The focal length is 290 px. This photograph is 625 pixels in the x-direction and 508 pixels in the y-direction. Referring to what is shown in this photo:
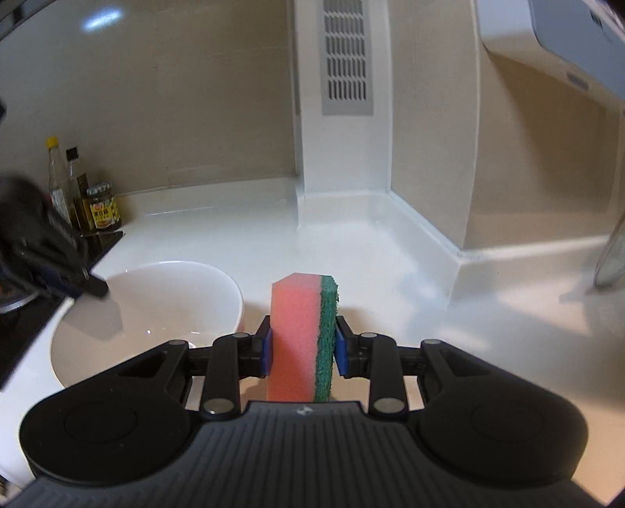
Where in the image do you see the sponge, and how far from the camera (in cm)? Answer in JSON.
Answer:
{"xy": [303, 336], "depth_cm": 11.4}

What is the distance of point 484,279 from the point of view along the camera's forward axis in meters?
0.270

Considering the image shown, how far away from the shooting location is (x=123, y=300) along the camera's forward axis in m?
0.230

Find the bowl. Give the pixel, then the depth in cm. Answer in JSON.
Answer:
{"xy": [149, 309], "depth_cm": 24.3}

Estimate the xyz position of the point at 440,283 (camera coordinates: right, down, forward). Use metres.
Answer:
(0.154, 0.035, 0.297)

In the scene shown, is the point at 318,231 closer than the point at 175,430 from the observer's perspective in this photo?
No

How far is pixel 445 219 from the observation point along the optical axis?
29.5 cm

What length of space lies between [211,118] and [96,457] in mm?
591

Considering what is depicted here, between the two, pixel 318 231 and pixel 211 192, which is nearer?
pixel 318 231

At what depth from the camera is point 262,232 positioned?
1.559 feet

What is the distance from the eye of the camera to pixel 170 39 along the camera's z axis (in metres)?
0.425

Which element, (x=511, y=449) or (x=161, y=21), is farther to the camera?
(x=161, y=21)

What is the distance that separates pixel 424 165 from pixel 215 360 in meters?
0.341

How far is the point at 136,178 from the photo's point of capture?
55.4cm

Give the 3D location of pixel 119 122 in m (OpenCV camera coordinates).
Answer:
(-0.394, -0.279, 0.492)

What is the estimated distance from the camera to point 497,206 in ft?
0.807

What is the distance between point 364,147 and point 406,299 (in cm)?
25.8

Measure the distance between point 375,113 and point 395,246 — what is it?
0.211m

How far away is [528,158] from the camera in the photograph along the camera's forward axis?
222mm
